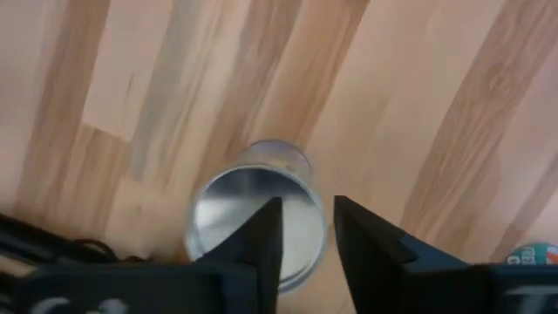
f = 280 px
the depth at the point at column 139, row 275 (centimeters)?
3.5 cm
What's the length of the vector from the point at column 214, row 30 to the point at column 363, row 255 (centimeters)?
19.6 cm
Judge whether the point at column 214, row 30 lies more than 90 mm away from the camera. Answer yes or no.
yes
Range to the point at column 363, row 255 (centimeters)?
7.7 cm
